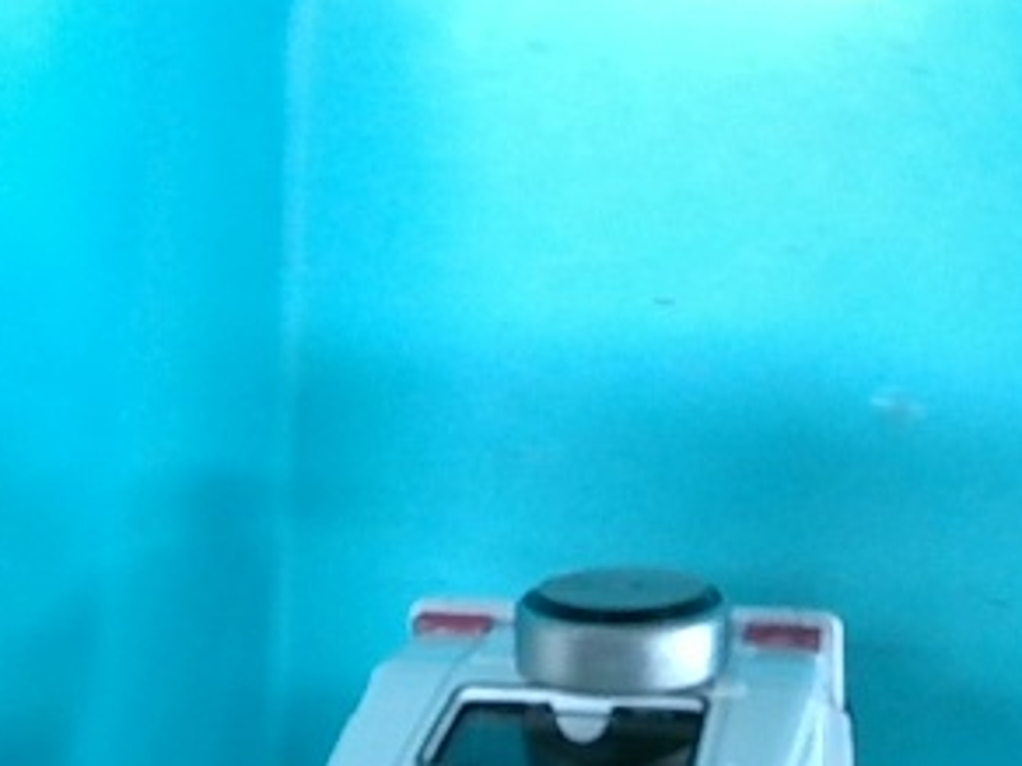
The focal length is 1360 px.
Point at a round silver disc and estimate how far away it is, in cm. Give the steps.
Location: (600, 631)
Opposite edges: (516, 629), (726, 629)
Size in pixels = 726 - 516 = 210 px
True size ~ 2.1 cm
Distance from the camera = focal length * true size / size in pixels = 1360 * 2.1 / 210 = 13.6 cm
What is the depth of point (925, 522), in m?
0.24
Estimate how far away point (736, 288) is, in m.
0.23
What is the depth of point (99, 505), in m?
0.18
